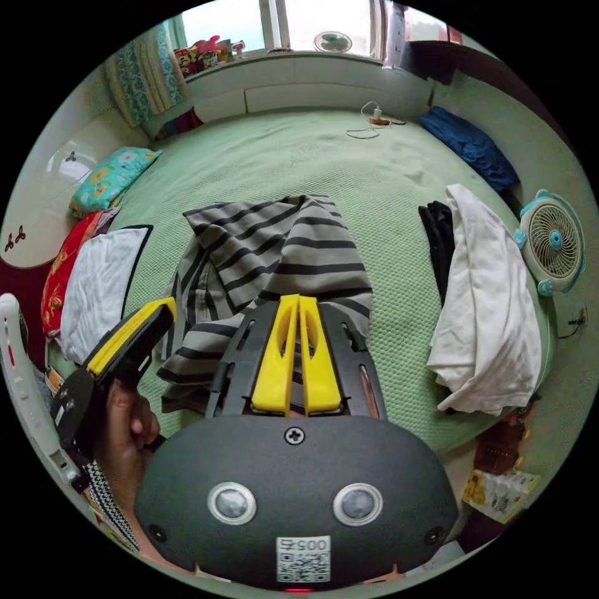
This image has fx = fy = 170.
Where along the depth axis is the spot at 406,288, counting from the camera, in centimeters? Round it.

21 centimeters

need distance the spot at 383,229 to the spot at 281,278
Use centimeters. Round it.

19 centimeters

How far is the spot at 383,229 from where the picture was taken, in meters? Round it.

0.25 meters

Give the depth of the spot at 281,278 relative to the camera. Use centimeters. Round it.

18 centimeters

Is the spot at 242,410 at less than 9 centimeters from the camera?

yes

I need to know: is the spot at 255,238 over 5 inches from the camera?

yes

